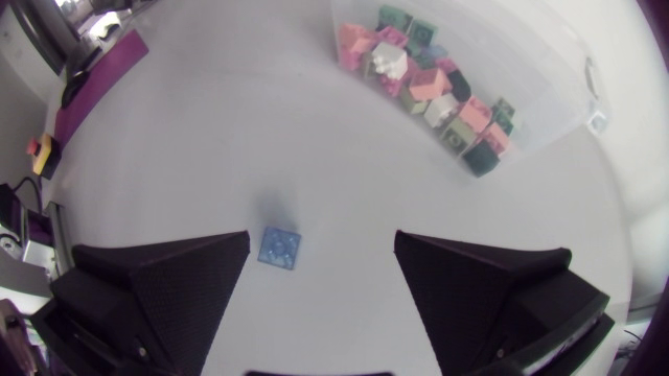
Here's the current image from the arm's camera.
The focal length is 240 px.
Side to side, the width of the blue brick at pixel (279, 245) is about 31 mm.
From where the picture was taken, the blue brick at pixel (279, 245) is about 193 mm away.
